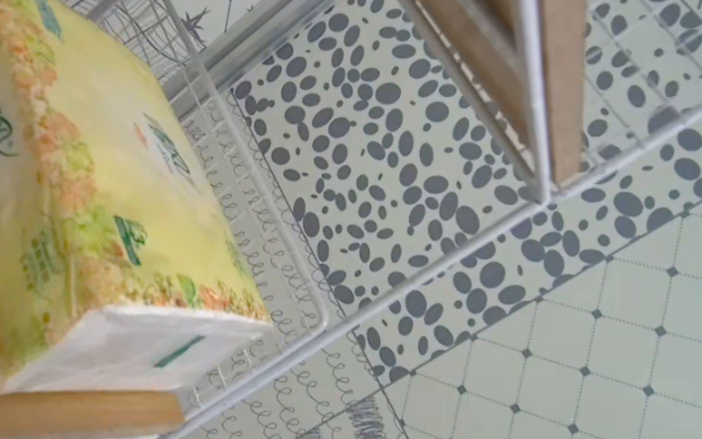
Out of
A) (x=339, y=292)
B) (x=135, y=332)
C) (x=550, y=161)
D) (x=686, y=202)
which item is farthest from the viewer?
(x=339, y=292)

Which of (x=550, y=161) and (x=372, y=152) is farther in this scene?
(x=372, y=152)

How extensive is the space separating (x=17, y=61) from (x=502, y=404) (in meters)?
0.43

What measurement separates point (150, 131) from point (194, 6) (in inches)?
15.52

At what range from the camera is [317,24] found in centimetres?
61.5

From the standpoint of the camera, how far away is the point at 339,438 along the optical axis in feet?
1.72

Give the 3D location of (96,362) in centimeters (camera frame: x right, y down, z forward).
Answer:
(-7.2, 3.8, 16.1)

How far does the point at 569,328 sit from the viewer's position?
1.603 feet

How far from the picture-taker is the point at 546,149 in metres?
0.17

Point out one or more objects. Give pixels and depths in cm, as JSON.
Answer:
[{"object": "pale yellow-green tissue box", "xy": [73, 178], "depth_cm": 15.1}]

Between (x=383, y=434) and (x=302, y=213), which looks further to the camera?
(x=302, y=213)

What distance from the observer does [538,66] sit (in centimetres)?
12.8

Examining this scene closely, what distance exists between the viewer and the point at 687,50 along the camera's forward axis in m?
0.50

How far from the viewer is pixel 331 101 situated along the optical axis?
1.942 feet

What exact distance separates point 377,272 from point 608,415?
19.9cm

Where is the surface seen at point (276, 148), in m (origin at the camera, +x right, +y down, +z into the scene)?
(-0.077, -0.064, 0.599)

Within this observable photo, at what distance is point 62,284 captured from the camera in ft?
0.46

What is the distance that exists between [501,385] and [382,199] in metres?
0.17
